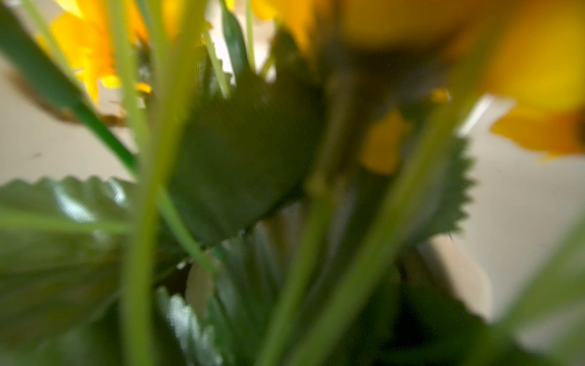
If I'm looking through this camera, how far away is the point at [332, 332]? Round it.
7cm

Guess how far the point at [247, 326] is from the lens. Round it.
8cm

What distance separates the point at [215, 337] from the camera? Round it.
7cm

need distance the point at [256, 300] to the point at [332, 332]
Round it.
3cm

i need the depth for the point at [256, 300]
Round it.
7cm

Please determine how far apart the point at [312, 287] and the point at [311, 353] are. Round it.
2cm

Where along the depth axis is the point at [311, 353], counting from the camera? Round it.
7cm

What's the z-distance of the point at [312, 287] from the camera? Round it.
7cm

